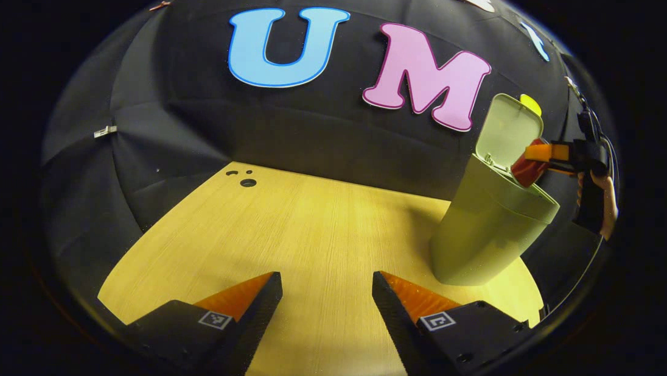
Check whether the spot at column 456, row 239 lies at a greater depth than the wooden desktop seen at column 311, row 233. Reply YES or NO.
NO
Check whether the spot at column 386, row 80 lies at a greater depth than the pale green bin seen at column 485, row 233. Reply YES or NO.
YES
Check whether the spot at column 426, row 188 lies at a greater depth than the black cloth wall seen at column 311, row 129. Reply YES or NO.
YES
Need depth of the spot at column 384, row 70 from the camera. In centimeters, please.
Close to 41.8cm.
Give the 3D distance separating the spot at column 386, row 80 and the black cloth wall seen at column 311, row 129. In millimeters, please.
The distance is about 268mm.
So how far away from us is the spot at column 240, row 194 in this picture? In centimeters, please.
The camera is 52.2cm from the spot at column 240, row 194.
